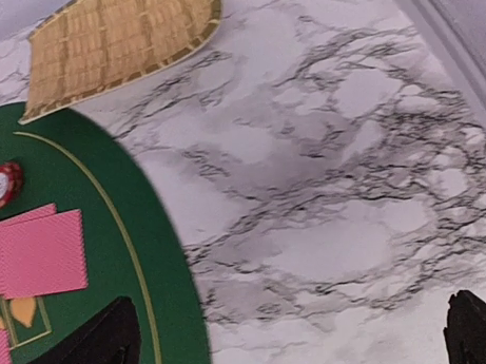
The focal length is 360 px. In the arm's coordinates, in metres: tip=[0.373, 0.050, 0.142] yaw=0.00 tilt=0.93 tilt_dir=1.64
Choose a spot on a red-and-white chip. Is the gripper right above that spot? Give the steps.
Red-and-white chip: at (2, 186)
Spot straight below the gripper: (310, 313)
Error right in the image ~ -0.264 m
Error up in the image ~ 0.079 m
Image right, in the arm's axes = (cos(yaw), sin(yaw)) = (cos(0.00), sin(0.00)) = (1.000, 0.000)
Image up, in the arm's axes = (-sin(yaw), cos(yaw)) = (0.000, 1.000)
Move = error right * image right + error up * image up = -0.264 * (1.000, 0.000) + 0.079 * (0.000, 1.000) = (-0.264, 0.079) m
Goal = tip + move = (0.373, 0.050) + (-0.264, 0.079) = (0.109, 0.129) m
Distance to move = sqrt((-0.264)**2 + 0.079**2) = 0.276 m
Lined up (within 0.02 m)? 0.276 >= 0.02, so no
